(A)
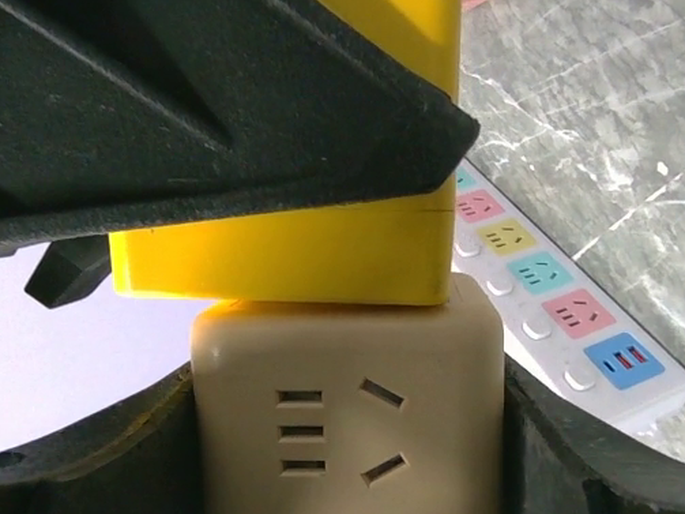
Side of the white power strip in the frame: right.
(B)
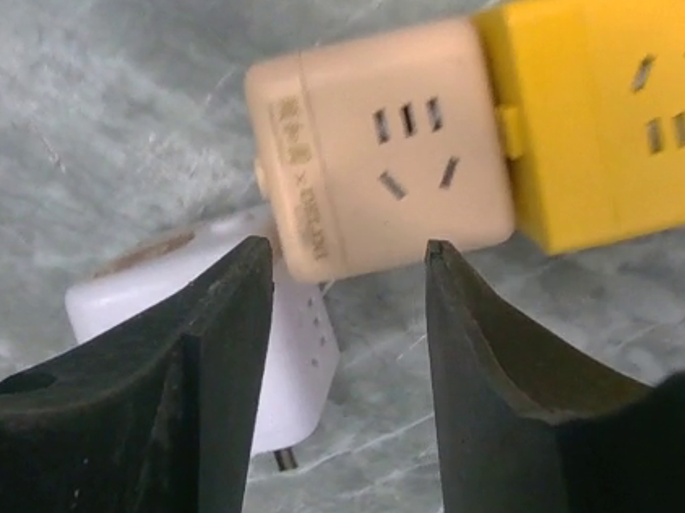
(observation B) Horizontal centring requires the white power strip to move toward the right.
